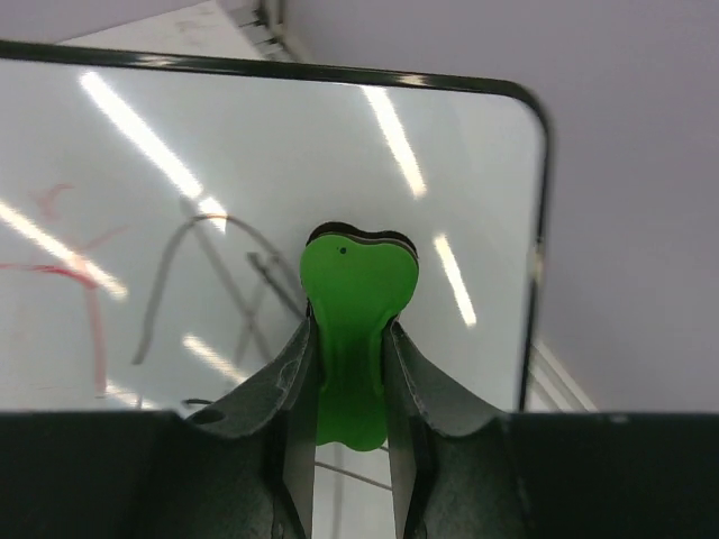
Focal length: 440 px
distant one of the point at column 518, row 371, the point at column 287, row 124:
The point at column 518, row 371.
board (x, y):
column 226, row 135
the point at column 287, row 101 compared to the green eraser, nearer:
The green eraser.
